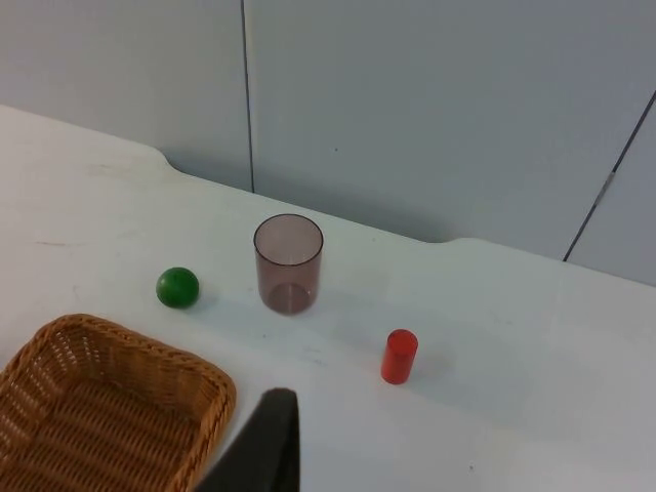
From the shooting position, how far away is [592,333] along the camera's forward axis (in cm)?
69.3

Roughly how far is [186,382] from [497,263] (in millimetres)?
394

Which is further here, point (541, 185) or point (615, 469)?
point (541, 185)

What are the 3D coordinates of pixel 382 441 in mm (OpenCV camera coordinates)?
(53, 169, 594)

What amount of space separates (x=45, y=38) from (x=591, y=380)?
74.0 cm

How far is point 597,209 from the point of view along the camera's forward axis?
0.685 m

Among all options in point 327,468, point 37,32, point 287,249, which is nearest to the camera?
point 327,468

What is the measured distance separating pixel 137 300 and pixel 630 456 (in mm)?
522

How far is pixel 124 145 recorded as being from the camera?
84.9cm

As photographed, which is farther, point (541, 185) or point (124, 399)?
point (541, 185)

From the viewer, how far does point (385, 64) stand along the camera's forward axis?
0.635 m

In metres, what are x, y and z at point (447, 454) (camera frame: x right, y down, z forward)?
(0.113, 0.180, 0.590)

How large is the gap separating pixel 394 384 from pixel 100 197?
1.414 feet

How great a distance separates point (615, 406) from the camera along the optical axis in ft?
2.084

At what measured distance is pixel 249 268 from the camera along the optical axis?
72.3 cm

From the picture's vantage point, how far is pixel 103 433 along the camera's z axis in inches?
22.67

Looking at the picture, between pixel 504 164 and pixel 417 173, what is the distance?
3.95 inches

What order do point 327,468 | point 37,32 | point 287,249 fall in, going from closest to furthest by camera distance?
point 327,468
point 287,249
point 37,32

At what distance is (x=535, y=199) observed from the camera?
0.702 m

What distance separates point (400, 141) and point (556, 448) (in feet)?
1.171

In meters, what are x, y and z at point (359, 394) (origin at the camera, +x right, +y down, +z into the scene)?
(0.032, 0.131, 0.625)

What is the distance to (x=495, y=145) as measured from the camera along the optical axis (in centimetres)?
66.5

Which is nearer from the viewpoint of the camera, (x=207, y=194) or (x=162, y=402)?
(x=162, y=402)
